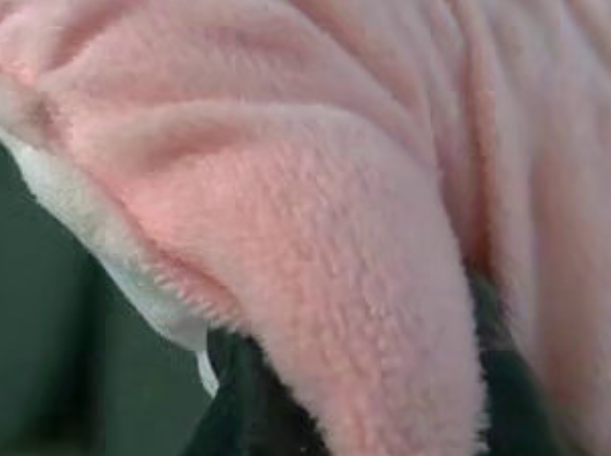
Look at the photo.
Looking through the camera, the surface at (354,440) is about 6cm away.
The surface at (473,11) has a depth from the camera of 11cm.
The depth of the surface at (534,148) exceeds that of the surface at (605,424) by 2cm.
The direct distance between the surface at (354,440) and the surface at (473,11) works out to 7cm.
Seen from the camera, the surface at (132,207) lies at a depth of 8cm.
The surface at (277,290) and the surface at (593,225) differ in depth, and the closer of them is the surface at (277,290).
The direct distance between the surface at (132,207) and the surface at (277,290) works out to 2cm.
